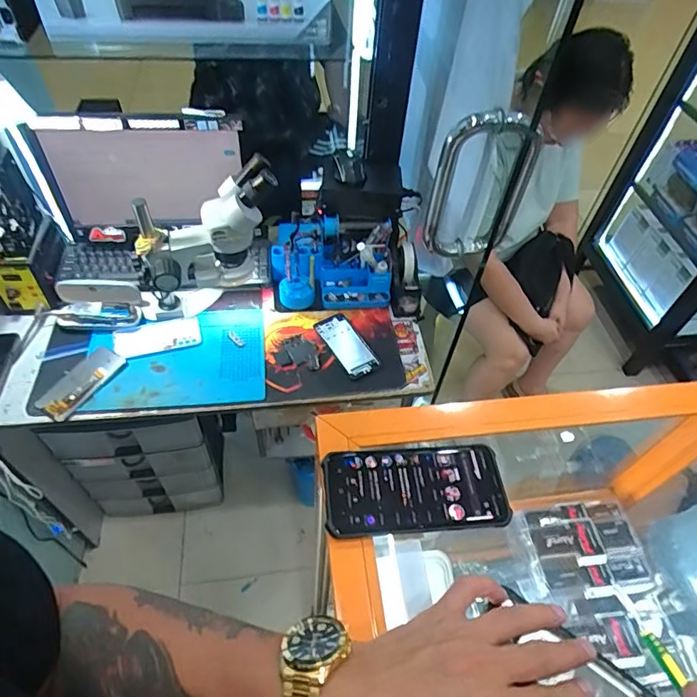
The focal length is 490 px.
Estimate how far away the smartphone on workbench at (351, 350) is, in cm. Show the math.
Edges: (327, 318), (368, 374)
True size across the view ≈ 14.4 cm
Size in the image = sqrt((368 - 327)^2 + (374 - 318)^2) = 69 px
Distance = focal length * true size / size in the image = 490 * 14.4 / 69 = 102.3 cm
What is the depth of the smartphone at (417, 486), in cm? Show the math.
Edges: (325, 498), (503, 483)
True size across the view ≈ 15.0 cm
Size in the image = sqrt((503 - 325)^2 + (498 - 483)^2) = 179 px
Distance = focal length * true size / size in the image = 490 * 15.0 / 179 = 41.1 cm
